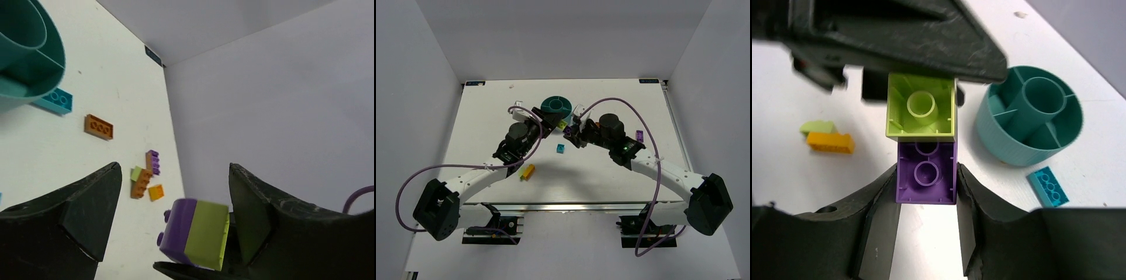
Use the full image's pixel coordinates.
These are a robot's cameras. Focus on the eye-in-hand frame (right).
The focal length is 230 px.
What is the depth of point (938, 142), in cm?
12.2
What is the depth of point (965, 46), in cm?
9.4
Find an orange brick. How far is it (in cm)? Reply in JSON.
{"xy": [829, 143], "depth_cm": 34.6}
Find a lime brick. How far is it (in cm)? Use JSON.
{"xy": [922, 106], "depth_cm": 12.0}
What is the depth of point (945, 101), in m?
0.120
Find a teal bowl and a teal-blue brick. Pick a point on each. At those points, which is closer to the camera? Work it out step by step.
Teal bowl: pixel (1009, 146), depth ≈ 32.8 cm
Teal-blue brick: pixel (1050, 188), depth ≈ 37.3 cm
Compare the depths: 32.8 < 37.3
Closer: teal bowl
